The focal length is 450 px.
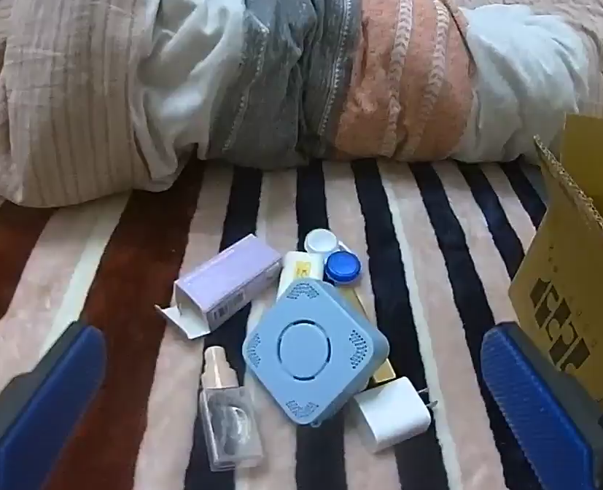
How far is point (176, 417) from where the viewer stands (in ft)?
0.957

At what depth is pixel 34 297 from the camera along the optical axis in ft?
1.131

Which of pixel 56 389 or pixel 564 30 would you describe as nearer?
pixel 56 389

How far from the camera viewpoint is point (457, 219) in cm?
46.9

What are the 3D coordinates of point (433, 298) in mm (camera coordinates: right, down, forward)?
(118, 50, 388)

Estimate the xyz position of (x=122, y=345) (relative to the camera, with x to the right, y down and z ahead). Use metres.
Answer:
(-0.139, 0.081, 0.326)

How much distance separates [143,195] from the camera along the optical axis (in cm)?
45.9

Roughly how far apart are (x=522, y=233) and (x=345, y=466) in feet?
1.056

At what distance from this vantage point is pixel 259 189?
486 mm

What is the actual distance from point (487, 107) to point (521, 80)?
0.049 m

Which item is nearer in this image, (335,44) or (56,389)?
(56,389)

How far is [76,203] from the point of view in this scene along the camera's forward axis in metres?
0.415

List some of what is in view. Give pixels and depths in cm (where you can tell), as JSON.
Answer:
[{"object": "rolled duvet", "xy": [223, 44], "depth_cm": 33.9}, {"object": "clear small bottle", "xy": [227, 412]}, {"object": "white charger", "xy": [392, 417], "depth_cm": 28.2}, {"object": "striped blanket", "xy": [121, 328], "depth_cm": 33.7}, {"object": "purple box", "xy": [227, 281], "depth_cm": 35.3}]

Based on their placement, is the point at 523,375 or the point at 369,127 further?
the point at 369,127

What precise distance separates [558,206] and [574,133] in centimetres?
6.5

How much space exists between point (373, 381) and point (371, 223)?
0.620 feet

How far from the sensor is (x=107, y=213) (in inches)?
16.99

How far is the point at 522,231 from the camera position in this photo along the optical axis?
0.458 metres
